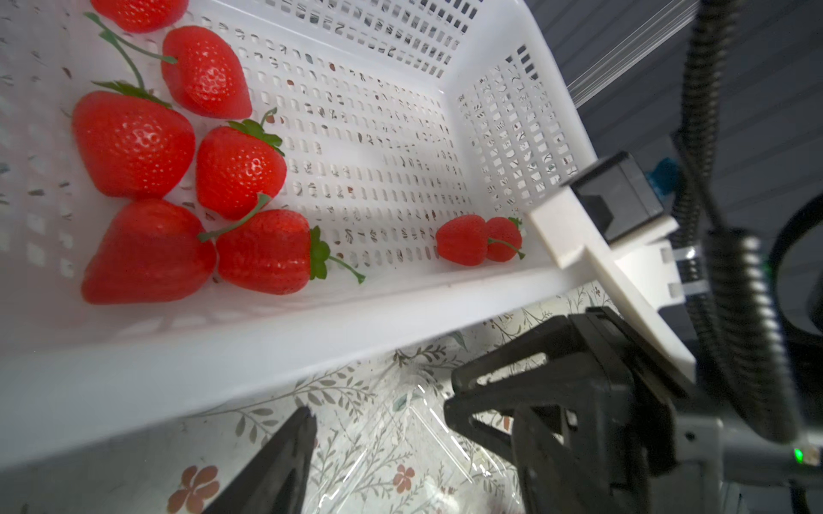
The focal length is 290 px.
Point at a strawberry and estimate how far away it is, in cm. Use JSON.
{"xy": [152, 263], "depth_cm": 11.0}
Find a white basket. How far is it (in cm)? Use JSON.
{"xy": [430, 125], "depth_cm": 29.9}
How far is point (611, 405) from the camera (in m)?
0.111
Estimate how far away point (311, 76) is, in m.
0.229
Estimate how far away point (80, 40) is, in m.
0.147
